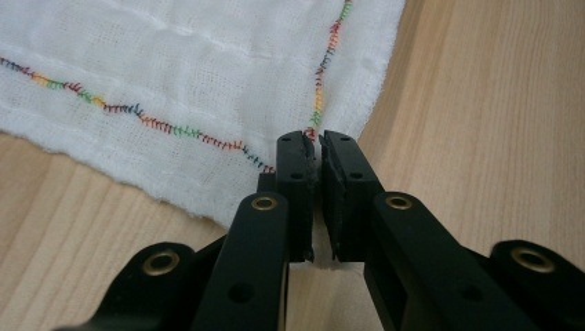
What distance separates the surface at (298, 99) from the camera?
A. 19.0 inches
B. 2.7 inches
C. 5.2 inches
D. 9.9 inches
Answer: C. 5.2 inches
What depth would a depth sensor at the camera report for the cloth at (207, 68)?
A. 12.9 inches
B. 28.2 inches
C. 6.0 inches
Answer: C. 6.0 inches
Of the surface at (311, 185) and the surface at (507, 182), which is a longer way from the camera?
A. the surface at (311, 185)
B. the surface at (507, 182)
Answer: B. the surface at (507, 182)
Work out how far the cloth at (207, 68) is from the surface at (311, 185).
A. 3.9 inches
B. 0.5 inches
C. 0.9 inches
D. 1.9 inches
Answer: A. 3.9 inches
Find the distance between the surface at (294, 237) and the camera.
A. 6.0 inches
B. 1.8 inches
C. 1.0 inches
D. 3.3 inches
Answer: D. 3.3 inches
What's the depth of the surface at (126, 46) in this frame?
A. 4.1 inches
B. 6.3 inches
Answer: B. 6.3 inches
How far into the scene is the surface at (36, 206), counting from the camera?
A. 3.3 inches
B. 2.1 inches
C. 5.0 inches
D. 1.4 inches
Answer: C. 5.0 inches
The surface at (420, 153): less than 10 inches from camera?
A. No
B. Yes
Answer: B. Yes
